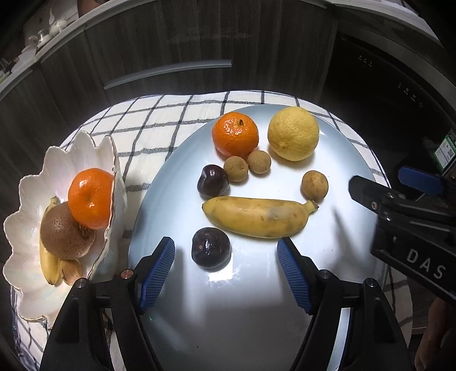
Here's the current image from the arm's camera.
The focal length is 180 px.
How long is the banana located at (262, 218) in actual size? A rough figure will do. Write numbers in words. Eighty-one millimetres.
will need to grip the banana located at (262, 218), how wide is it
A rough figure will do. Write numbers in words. Twenty-eight millimetres.
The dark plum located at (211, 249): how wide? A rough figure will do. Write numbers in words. Twenty-eight millimetres.
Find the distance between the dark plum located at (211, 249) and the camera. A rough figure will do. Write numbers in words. One hundred sixteen millimetres.
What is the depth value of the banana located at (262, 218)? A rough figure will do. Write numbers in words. One hundred twenty-two millimetres.
